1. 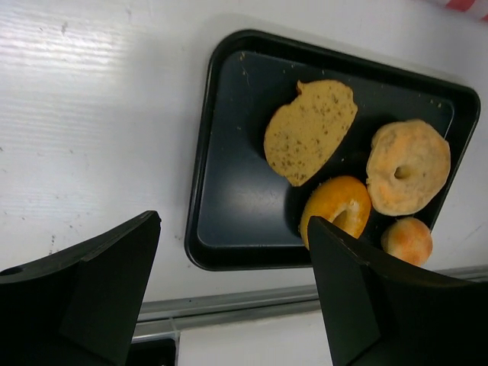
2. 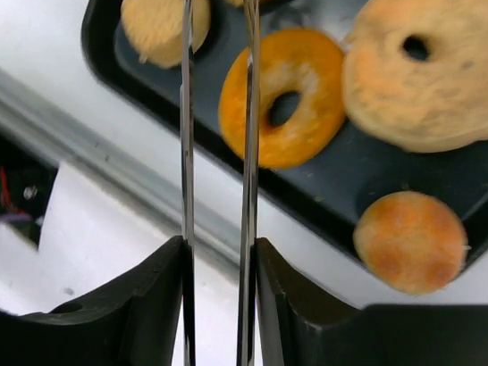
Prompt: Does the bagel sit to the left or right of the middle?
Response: left

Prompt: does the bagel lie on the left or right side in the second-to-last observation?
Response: right

